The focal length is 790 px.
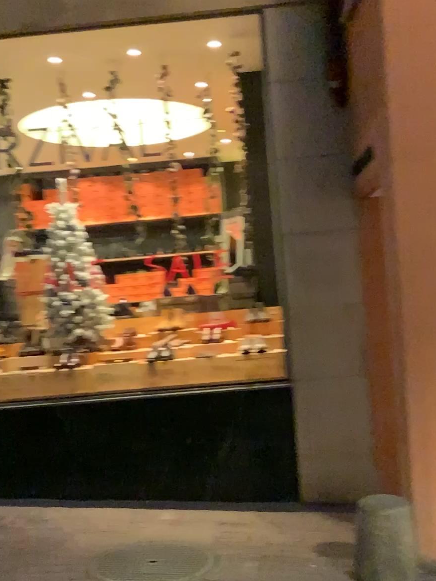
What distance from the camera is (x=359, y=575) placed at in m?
3.99

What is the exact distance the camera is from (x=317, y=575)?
4.01 metres

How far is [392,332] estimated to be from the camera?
4.21 meters

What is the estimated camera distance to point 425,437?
414 cm

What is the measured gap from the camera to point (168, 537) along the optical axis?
4650 millimetres
